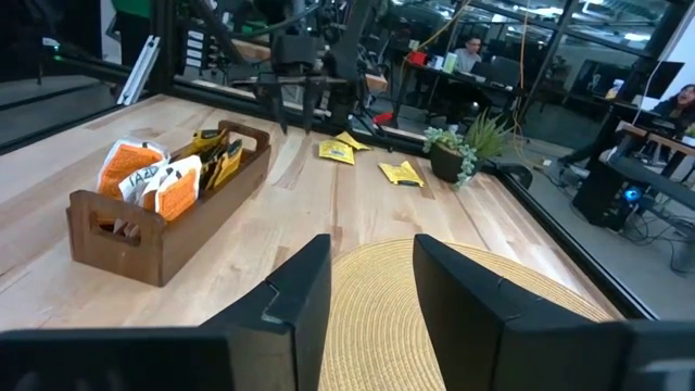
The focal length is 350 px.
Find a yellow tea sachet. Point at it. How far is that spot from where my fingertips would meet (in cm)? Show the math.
Where the fingertips would meet: at (379, 254), depth: about 10.9 cm
Yellow tea sachet: at (337, 151), depth: about 63.3 cm
Ahead = object depth - fingertip depth = 63.3 - 10.9 = 52.4 cm
Right of the fingertips: about -2.4 cm
Down from the fingertips: about -9.5 cm
Straight-line distance = sqrt(ahead^2 + right^2 + down^2) = sqrt(52.4^2 + (-2.4)^2 + (-9.5)^2) = 53.3 cm
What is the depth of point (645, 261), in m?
2.661
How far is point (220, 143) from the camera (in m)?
0.366
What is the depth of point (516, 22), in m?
3.707
